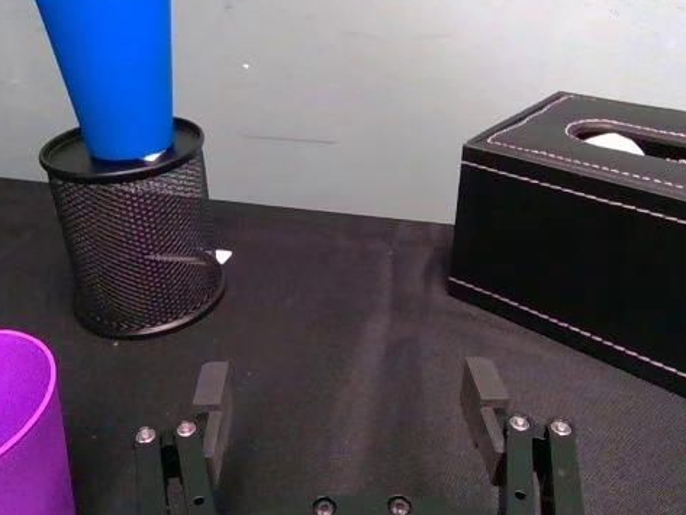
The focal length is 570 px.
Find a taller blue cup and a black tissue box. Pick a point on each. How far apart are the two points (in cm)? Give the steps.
Taller blue cup: pixel (108, 26), depth ≈ 25.1 cm
Black tissue box: pixel (627, 256), depth ≈ 25.8 cm
Gap in the image plane ≈ 25.5 cm
Depth gap = 25.8 − 25.1 = 0.7 cm
Distance = √(gap in the image plane² + depth gap²) = √(25.5² + 0.7²) = 25.5 cm
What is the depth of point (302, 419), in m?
0.255
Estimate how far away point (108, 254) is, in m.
0.287
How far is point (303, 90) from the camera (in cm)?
68.9
